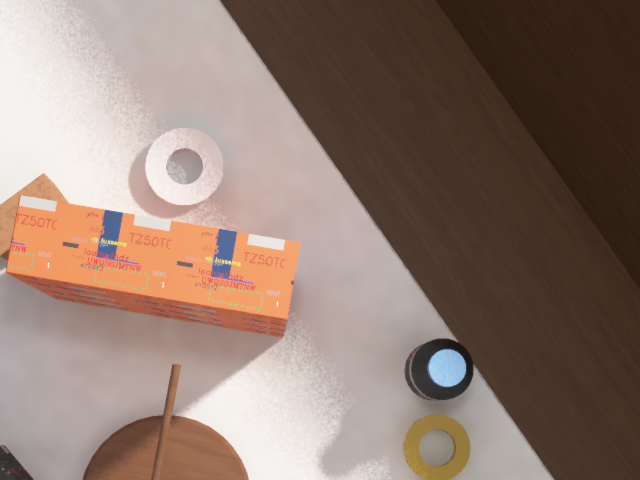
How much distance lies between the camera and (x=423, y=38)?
2.347 meters

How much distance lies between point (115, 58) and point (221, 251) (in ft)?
1.201

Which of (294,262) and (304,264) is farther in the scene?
(304,264)

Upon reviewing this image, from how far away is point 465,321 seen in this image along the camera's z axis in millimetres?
2310

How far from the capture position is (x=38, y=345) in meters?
1.492

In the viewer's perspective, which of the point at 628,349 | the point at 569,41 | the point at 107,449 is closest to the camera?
the point at 107,449

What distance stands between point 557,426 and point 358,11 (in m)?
0.622

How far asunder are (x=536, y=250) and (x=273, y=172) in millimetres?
879

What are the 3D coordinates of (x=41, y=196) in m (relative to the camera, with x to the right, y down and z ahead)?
(-0.231, -0.036, 1.427)

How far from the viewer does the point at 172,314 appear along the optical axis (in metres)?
1.415

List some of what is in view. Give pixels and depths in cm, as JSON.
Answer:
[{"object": "bottle", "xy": [439, 369], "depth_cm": 138.3}]

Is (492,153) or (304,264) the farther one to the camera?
(492,153)

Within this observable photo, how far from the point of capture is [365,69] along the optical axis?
2.340 meters

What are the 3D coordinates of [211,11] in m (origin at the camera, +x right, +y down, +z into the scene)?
(-0.096, -0.203, 1.526)

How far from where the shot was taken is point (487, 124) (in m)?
2.338

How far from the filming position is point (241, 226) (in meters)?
1.507

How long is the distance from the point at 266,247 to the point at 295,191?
30.2cm

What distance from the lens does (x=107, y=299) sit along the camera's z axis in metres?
1.347
